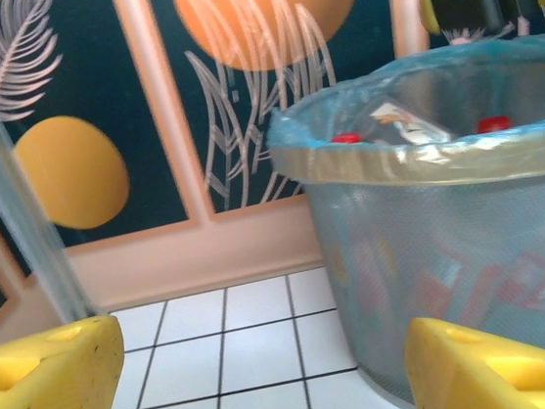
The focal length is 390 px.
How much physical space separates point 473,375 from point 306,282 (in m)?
0.54

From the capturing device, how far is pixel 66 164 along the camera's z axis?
1.856 ft

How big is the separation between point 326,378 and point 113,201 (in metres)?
0.40

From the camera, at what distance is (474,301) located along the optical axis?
0.945 ft

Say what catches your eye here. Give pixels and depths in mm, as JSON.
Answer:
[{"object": "light-blue bag", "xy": [386, 105], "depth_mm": 402}]

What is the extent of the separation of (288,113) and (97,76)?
30.4 centimetres

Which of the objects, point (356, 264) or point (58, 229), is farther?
point (58, 229)

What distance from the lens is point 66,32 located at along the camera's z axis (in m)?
0.49

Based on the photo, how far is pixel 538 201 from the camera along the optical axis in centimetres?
24.6

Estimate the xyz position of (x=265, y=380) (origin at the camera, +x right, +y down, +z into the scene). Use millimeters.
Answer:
(-8, 203, 451)

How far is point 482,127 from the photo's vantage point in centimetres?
41.0

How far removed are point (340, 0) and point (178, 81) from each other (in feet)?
0.79

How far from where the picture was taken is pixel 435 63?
1.367 ft

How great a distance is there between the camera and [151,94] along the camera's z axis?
53.2cm

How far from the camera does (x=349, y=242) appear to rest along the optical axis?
12.23 inches

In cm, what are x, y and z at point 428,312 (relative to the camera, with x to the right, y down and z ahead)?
(12.0, 8.3, 30.3)

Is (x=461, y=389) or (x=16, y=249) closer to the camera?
(x=461, y=389)

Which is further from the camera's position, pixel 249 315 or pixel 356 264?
pixel 249 315
